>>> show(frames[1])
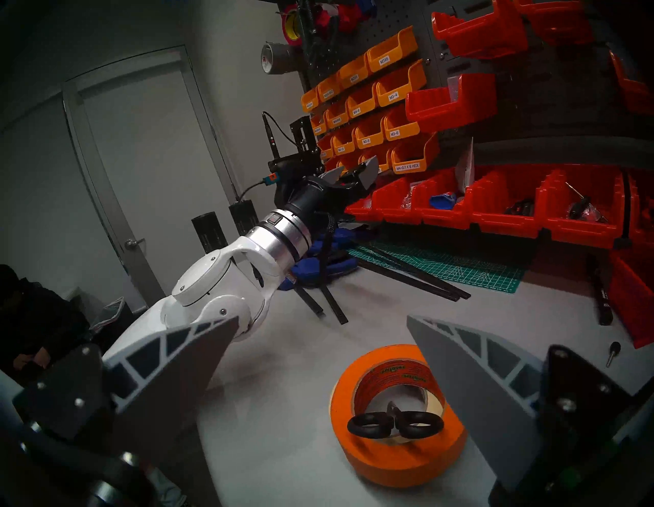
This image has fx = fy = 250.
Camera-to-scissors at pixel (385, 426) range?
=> 0.147 m
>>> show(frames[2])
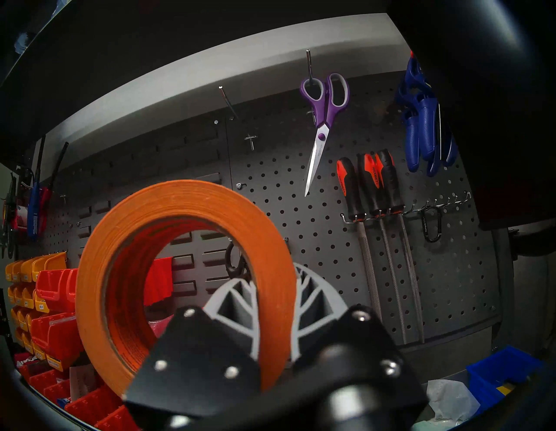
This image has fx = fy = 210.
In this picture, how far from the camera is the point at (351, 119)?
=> 0.384 m
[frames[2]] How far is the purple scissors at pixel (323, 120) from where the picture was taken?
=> 0.300 m
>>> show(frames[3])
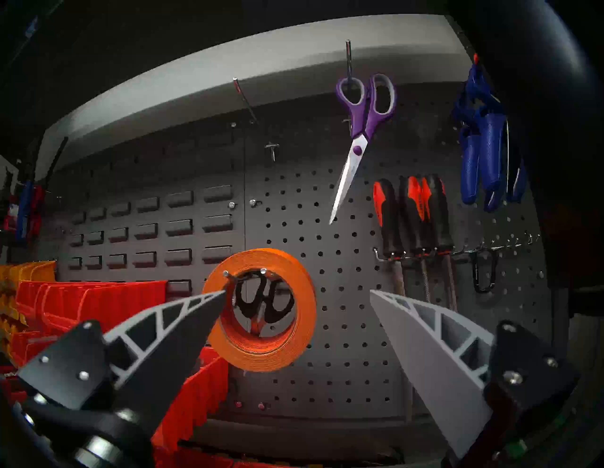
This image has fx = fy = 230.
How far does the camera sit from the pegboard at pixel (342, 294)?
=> 0.313 m
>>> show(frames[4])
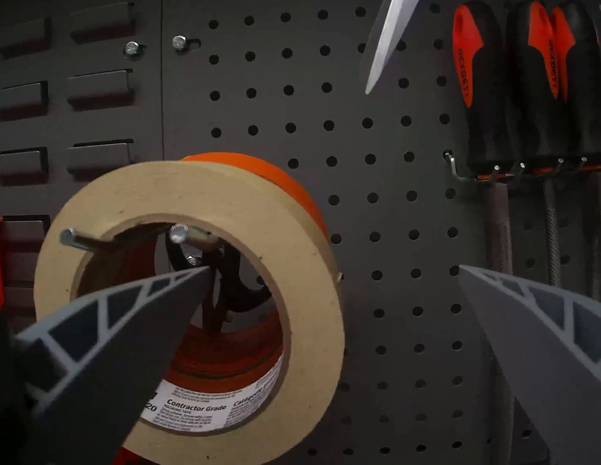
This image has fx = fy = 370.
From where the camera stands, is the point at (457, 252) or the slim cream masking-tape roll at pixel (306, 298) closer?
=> The slim cream masking-tape roll at pixel (306, 298)
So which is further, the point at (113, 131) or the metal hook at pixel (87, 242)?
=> The point at (113, 131)
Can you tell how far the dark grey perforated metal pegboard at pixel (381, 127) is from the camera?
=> 0.228 m
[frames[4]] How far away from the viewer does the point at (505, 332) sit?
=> 0.084 m
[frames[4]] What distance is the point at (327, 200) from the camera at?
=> 0.238 m
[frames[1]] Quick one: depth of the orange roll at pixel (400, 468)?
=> 0.140 m
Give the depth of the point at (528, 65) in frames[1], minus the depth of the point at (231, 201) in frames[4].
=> 0.201 m
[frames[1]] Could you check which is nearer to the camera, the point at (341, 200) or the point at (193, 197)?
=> The point at (341, 200)
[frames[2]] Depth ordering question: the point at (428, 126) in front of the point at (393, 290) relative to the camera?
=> Yes
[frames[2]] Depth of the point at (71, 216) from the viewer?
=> 0.484 m
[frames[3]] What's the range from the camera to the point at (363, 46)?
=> 0.507 m
